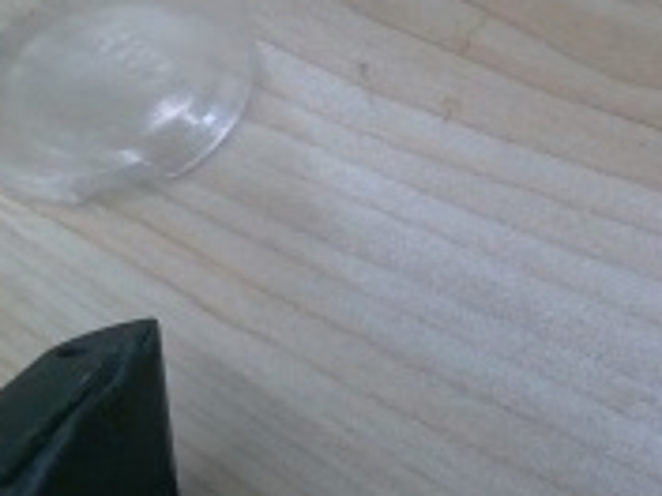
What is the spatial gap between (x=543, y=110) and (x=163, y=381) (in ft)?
0.24

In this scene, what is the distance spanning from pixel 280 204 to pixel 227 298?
0.055 ft

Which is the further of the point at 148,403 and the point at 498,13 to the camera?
the point at 498,13

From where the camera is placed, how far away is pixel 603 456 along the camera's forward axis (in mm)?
98

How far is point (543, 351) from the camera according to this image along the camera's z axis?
0.11 metres

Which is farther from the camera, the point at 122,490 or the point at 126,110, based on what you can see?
the point at 126,110

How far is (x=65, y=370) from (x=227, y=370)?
3.6 centimetres

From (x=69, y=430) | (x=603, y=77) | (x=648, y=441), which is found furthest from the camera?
(x=603, y=77)

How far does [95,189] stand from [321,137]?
0.113 ft

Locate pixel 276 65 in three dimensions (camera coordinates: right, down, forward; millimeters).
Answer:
(-8, -30, 138)

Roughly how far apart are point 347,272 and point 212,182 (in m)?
0.03

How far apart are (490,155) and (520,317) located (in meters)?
0.03

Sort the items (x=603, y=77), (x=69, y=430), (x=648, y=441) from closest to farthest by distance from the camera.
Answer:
(x=69, y=430), (x=648, y=441), (x=603, y=77)

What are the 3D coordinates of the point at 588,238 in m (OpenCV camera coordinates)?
(0.037, -0.001, 0.114)

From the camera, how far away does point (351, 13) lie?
5.63 inches

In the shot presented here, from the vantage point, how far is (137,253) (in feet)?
0.40

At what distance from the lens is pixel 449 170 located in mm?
123

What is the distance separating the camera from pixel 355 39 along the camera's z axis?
0.14m

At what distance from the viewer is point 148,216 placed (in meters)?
0.12

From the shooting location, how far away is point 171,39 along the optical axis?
142 millimetres

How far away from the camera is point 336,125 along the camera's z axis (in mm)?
130

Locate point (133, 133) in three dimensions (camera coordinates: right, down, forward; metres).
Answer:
(-0.029, -0.017, 0.131)

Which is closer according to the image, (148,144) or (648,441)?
(648,441)
